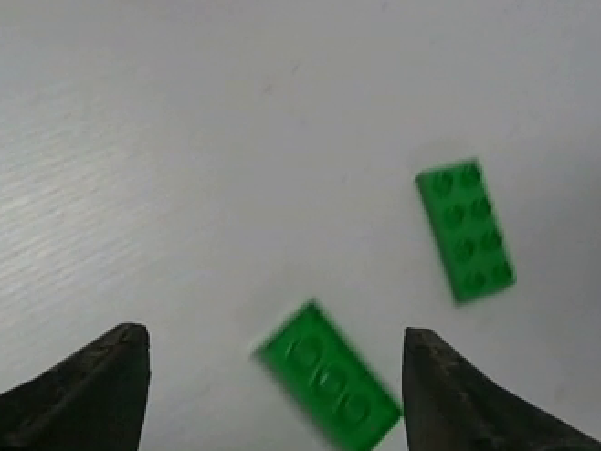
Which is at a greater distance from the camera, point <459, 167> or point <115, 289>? point <459, 167>
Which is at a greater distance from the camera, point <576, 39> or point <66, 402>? point <576, 39>
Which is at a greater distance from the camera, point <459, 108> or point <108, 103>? point <459, 108>
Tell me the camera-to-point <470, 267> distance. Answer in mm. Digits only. 332
